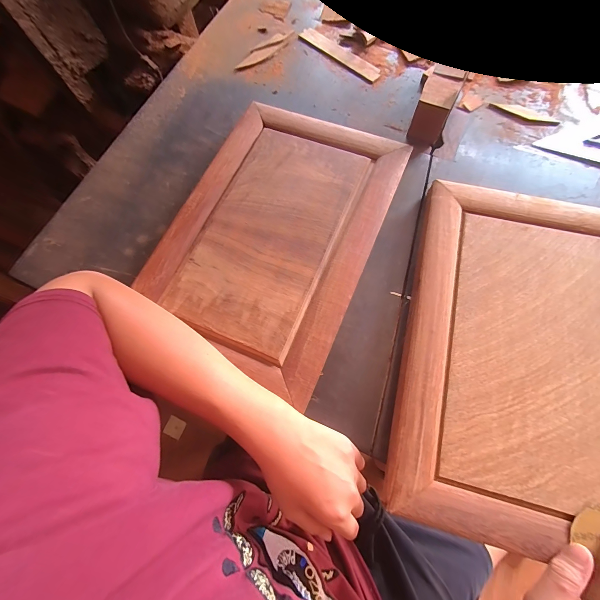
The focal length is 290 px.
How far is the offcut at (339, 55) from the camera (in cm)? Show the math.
Edges: (303, 30), (378, 78)
Actual size ≈ 15.0 cm
Size in the image = √((378 − 303)² + (78 − 30)²) = 89 px
Distance = focal length × actual size ÷ size in the image = 290 × 15.0 ÷ 89 = 48.9 cm
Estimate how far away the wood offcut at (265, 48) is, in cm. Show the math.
Edges: (234, 69), (295, 32)
Actual size ≈ 12.2 cm
Size in the image = √((295 − 234)² + (69 − 32)²) = 71 px
Distance = focal length × actual size ÷ size in the image = 290 × 12.2 ÷ 71 = 49.8 cm
